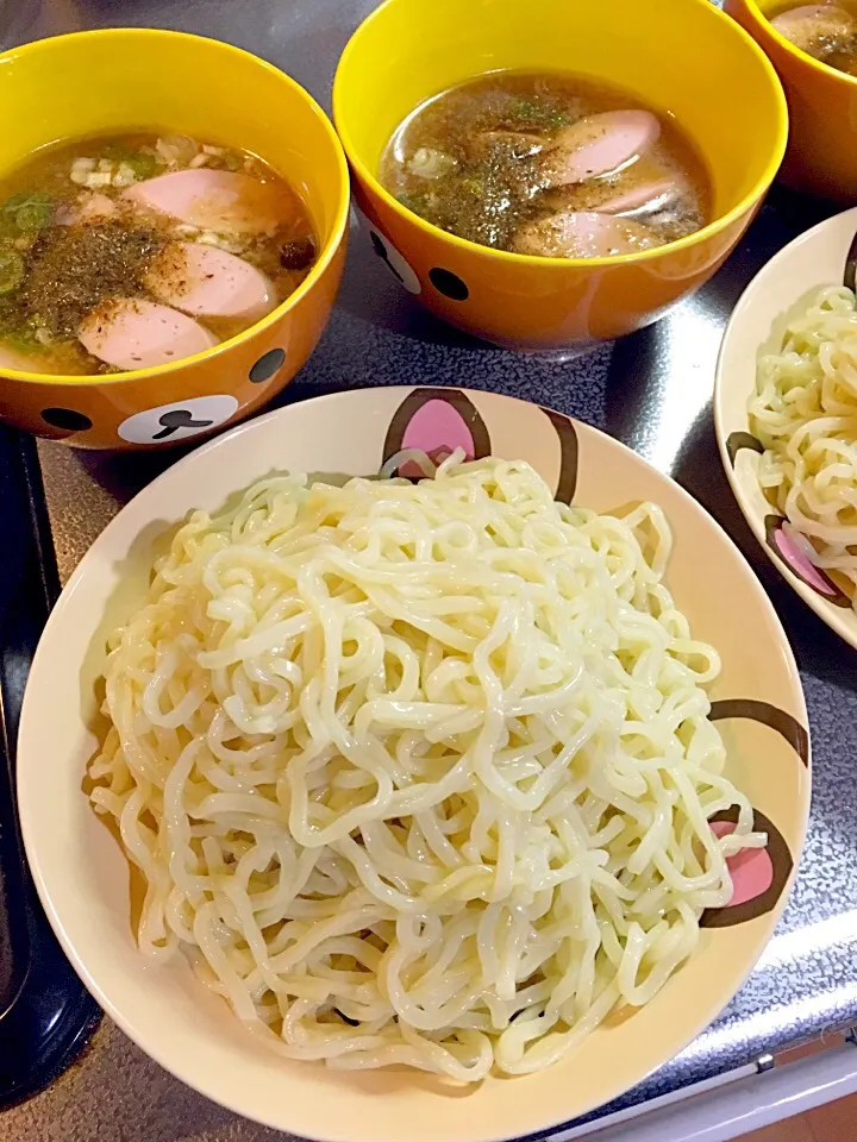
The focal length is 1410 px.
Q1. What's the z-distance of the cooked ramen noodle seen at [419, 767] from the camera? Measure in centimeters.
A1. 39.0 centimeters

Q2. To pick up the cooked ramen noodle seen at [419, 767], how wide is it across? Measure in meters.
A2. 0.181 meters

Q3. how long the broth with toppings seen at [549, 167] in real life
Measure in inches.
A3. 4.4 inches

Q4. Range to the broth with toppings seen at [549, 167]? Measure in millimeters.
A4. 491 millimeters

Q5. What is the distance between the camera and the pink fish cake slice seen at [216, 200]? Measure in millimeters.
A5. 477 millimeters

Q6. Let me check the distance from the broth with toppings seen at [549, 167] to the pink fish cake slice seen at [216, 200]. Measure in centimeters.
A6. 11.6 centimeters

